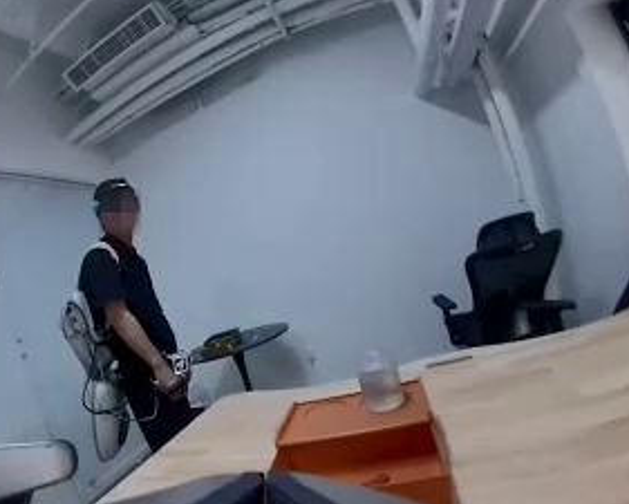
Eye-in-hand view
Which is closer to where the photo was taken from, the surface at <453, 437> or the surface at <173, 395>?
the surface at <453, 437>
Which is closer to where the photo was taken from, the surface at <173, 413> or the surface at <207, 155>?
the surface at <173, 413>
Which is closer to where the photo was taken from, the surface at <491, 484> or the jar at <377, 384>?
the surface at <491, 484>
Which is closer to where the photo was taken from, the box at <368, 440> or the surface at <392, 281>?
the box at <368, 440>
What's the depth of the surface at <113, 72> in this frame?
85.1 inches
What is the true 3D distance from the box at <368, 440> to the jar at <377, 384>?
3.5 inches
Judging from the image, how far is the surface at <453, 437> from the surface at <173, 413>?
46.9 inches
